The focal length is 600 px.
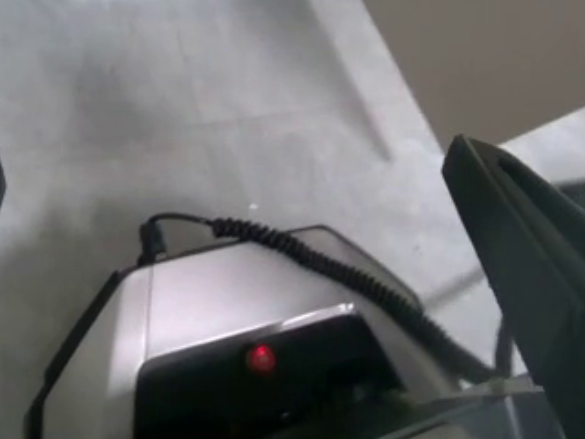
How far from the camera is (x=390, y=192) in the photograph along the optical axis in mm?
1052

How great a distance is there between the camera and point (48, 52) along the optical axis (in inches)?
32.50

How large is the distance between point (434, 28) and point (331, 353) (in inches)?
19.75

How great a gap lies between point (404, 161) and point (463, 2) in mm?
316

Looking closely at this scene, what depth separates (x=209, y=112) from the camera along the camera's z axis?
92.8cm

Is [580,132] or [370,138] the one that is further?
[580,132]

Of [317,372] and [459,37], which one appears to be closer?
[317,372]

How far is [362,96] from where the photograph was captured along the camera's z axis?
1076 millimetres

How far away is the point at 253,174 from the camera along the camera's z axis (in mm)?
938

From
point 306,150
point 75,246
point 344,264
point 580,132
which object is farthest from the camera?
point 580,132

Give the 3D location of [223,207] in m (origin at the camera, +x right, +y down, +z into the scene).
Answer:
(-0.106, -0.018, 0.898)

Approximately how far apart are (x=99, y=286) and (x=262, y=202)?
285mm

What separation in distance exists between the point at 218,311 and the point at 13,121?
43.1cm

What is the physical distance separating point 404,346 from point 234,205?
337mm

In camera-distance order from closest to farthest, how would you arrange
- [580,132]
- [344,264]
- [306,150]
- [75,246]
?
[344,264] < [75,246] < [306,150] < [580,132]

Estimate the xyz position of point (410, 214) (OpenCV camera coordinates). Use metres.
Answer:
(0.192, -0.009, 1.060)

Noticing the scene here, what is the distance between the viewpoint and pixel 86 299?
2.559 feet

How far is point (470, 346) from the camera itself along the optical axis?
41.76 inches

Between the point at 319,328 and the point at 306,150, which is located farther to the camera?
the point at 306,150

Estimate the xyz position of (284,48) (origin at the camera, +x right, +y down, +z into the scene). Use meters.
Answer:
(-0.017, -0.293, 1.023)

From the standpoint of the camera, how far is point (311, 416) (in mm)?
627

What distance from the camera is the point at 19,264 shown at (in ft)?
2.451

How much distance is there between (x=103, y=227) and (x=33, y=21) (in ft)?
1.087
